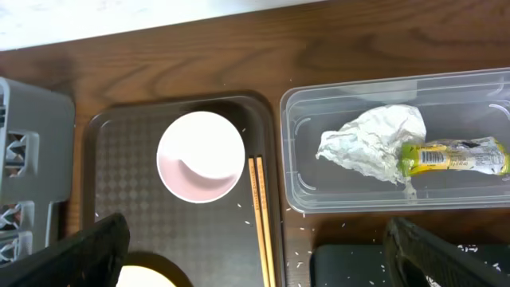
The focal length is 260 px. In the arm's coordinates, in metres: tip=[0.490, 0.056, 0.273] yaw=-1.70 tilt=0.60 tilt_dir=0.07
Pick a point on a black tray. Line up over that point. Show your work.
Black tray: at (199, 234)
Where the gripper would land: (279, 198)
Error right in the picture ≈ -0.116 m
Error up in the picture ≈ -0.054 m
Picture right, in the arm's axes = (cos(yaw), sin(yaw)) = (cos(-1.70), sin(-1.70)) = (-0.129, -0.992)
Picture up, in the arm's axes = (-sin(yaw), cos(yaw)) = (0.992, -0.129)
Move = error right × picture right + error up × picture up = -0.116 × (-0.129, -0.992) + (-0.054) × (0.992, -0.129) = (-0.039, 0.122) m
New position = tip + move = (0.490, 0.056) + (-0.039, 0.122) = (0.451, 0.178) m
Distance to move = √((-0.039)² + 0.122²) = 0.128 m
Lined up before the move (within 0.02 m)? 0.128 ≥ 0.02, so no
